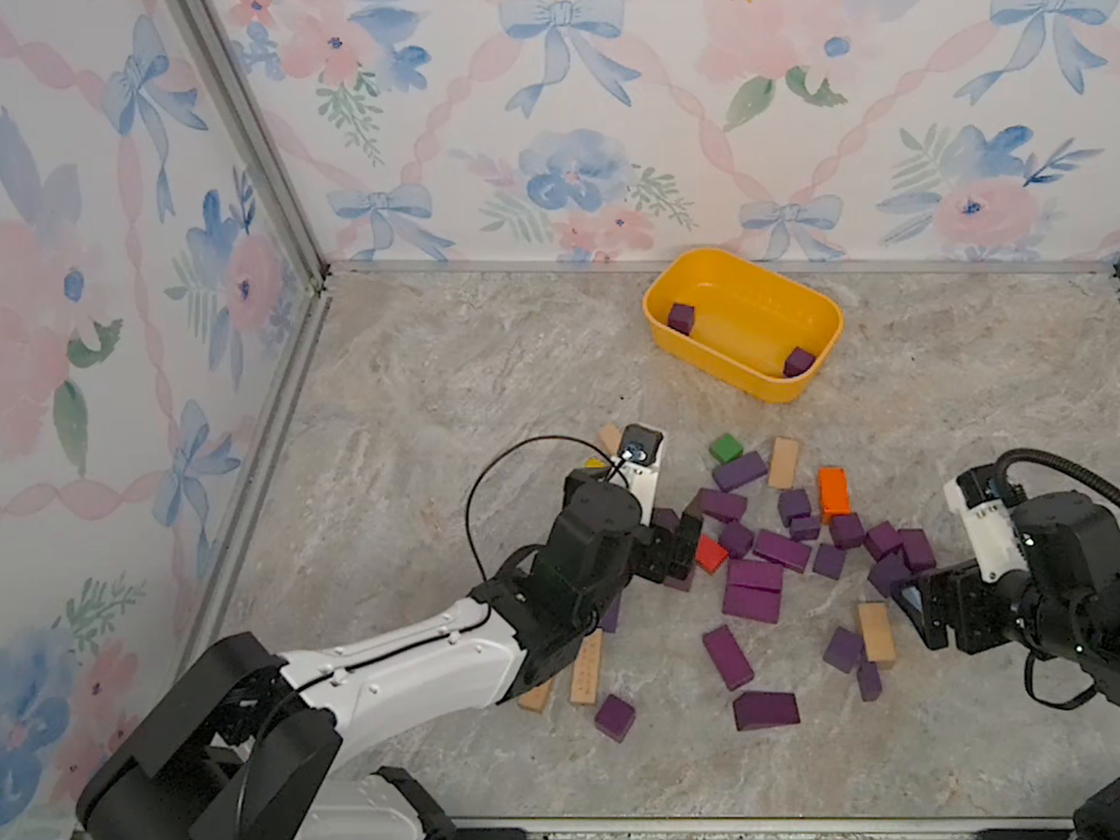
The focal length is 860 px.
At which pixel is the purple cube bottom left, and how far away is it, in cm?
(615, 715), 82.5 cm
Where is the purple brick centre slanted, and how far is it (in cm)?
(773, 548), 95.6 cm
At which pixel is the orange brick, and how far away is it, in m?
(835, 486), 0.995 m
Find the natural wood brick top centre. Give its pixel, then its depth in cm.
(783, 463), 102.4 cm
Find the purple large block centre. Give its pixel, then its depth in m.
(750, 590), 0.921 m
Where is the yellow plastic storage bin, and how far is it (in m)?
(750, 315), 1.166 m
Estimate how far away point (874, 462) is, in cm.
103.1
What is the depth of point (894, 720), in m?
0.846
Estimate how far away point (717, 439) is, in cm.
105.1
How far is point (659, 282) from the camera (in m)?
1.133
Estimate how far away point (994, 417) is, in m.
1.078
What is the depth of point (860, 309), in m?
1.191
